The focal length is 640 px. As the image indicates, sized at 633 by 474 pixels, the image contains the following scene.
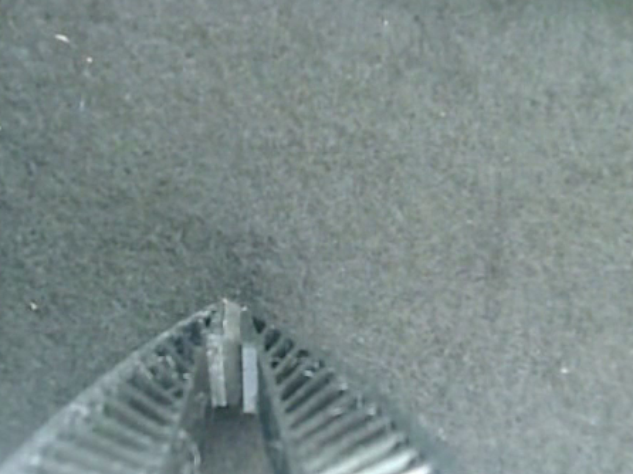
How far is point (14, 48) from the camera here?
119 mm

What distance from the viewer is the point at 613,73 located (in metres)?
0.127

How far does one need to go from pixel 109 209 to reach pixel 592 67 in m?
0.096

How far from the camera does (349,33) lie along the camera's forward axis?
0.123 m

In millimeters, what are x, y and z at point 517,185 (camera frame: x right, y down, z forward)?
(38, -10, 127)

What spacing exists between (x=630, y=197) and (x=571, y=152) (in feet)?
0.047

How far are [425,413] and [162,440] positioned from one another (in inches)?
2.28

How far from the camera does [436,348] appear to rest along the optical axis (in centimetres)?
12.8

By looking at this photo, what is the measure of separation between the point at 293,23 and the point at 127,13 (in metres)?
0.032

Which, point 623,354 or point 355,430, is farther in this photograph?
point 623,354

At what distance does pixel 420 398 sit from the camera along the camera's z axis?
0.420 feet

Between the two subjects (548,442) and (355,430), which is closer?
(355,430)

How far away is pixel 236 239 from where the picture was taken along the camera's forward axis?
0.124 meters

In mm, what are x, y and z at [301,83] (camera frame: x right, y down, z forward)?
(-3, -30, 123)

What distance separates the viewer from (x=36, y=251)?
0.397 feet

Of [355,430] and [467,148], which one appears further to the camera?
[467,148]

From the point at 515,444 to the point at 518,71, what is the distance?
0.072m

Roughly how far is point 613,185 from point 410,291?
0.144 feet

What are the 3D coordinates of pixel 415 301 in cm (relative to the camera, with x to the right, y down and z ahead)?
(1.9, 1.2, 12.7)

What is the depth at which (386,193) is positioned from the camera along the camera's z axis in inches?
4.93

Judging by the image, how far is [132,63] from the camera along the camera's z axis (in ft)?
0.395
